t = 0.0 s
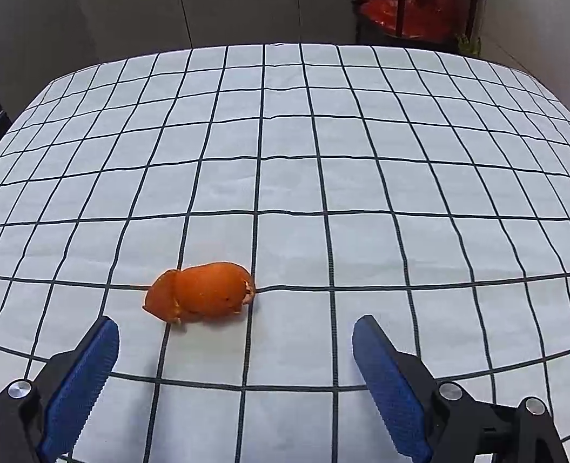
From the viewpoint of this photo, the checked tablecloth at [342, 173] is 0.205 metres away.
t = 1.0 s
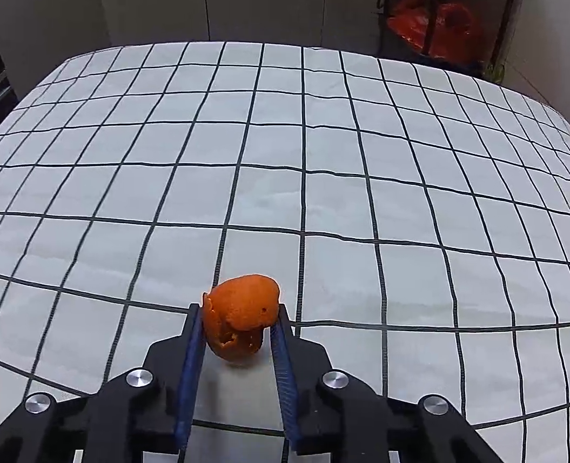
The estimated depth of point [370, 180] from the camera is 0.197 metres.
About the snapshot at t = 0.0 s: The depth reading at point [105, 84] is 0.300 metres.
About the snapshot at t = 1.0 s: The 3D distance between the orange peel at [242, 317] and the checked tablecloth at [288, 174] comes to 0.110 metres.
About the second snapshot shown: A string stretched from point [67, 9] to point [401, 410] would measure 1.055 metres.
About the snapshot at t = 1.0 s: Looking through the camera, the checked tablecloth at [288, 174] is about 0.194 metres away.
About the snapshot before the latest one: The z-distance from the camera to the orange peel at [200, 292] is 0.135 metres.
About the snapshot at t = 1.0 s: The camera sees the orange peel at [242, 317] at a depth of 0.105 metres.
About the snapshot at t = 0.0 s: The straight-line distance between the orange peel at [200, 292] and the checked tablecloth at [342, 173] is 0.118 metres.
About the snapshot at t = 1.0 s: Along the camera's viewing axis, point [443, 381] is 0.124 metres out.
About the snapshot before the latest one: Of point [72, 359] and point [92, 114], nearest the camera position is point [72, 359].
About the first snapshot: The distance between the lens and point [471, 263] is 0.164 metres.
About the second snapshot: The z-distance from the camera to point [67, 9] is 0.617 metres.
